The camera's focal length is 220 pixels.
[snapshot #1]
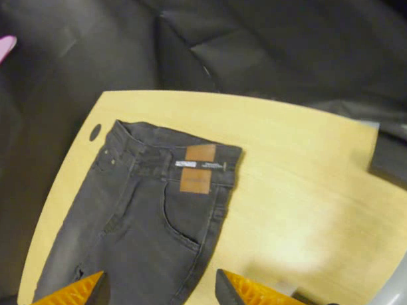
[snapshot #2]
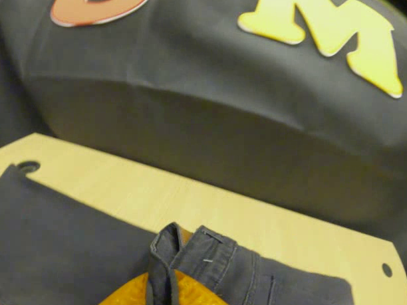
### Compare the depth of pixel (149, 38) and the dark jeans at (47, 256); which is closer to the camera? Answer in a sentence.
Between the dark jeans at (47, 256) and pixel (149, 38), the nearer to the camera turns out to be the dark jeans at (47, 256).

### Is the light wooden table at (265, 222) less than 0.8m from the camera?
Yep.

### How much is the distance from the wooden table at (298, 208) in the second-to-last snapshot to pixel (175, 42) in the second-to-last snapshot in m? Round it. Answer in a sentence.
A straight line from the wooden table at (298, 208) in the second-to-last snapshot to pixel (175, 42) in the second-to-last snapshot would be 0.75m long.

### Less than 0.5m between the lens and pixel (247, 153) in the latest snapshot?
Yep.

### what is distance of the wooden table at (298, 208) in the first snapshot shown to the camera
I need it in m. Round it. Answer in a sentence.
The wooden table at (298, 208) in the first snapshot shown has a depth from the camera of 0.19m.

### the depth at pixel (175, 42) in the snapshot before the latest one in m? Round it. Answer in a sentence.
Along the camera's viewing axis, pixel (175, 42) in the snapshot before the latest one is 0.69m out.

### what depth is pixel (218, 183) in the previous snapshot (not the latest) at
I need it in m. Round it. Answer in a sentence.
Relative to the camera, pixel (218, 183) in the previous snapshot (not the latest) sits at a depth of 0.24m.

